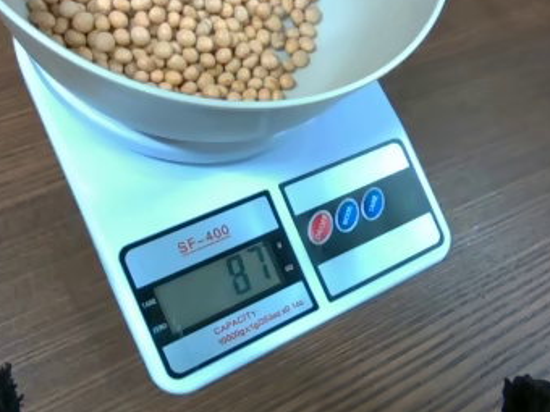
Q1. Is the distance from the camera to the spot at x=321, y=105 greater than the distance to the scale at x=105, y=201?
A1. No.

Q2. In terms of distance to the camera, which is greater: the spot at x=65, y=314 or the spot at x=410, y=49?
A2. The spot at x=65, y=314.

Q3. What distance separates the spot at x=133, y=311 from the camera?
A3. Approx. 20.1 cm.

Q4. Estimate, in the real 3D scene, the distance from the scale at x=105, y=201 to the spot at x=133, y=311.
A4. Approx. 4.5 cm.

Q5. how far away is the spot at x=157, y=8 from the camera in this shot
A5. Approx. 20.0 cm.

Q6. Can you measure the spot at x=157, y=8 to the spot at x=321, y=105?
A6. Approx. 8.5 cm.

